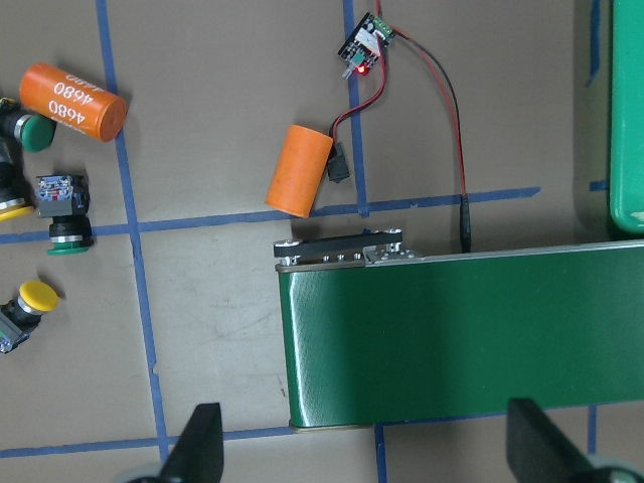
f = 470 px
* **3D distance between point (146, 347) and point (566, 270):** 43 cm.
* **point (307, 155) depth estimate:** 44 cm.
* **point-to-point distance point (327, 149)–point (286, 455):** 34 cm.
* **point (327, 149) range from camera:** 45 cm.
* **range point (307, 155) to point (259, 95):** 9 cm.
